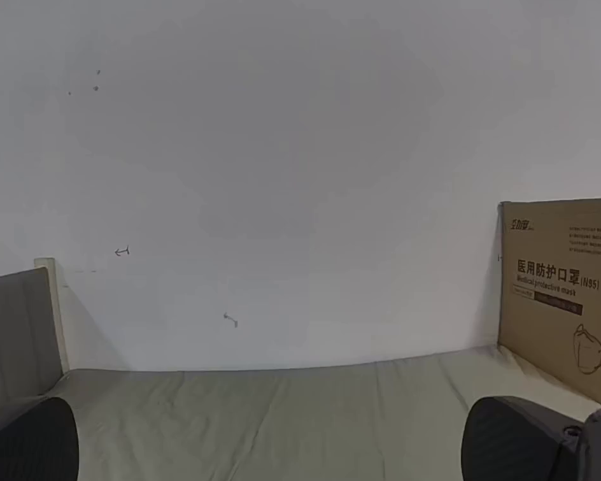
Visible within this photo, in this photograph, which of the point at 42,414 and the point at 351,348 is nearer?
the point at 42,414

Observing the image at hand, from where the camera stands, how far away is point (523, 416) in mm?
67

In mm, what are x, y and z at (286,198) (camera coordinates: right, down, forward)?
(-40, -125, 1070)

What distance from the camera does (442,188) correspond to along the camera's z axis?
1111 mm

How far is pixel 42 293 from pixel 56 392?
0.309 meters

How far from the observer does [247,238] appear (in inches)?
41.98

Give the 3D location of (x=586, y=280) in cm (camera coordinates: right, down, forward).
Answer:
(74.0, 10.4, 74.8)

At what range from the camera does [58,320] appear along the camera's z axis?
0.992m

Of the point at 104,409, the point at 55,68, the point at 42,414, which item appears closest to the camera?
the point at 42,414

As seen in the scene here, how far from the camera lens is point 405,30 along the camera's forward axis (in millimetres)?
1066

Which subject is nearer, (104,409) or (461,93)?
(104,409)

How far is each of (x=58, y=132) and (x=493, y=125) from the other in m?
1.480

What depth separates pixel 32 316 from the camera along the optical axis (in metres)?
0.846

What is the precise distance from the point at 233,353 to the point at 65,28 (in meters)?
1.281

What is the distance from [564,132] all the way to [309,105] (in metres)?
1.015

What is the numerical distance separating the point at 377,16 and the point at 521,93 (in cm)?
59.8

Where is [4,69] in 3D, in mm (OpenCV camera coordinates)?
(-1093, -644, 943)

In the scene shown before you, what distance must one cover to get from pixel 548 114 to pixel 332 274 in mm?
1035

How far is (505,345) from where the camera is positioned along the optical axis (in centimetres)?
111.2

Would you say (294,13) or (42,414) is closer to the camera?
(42,414)

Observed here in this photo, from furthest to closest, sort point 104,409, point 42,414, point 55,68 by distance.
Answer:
point 55,68
point 104,409
point 42,414

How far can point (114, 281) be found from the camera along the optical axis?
1.036m

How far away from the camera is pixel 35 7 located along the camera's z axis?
0.935 metres
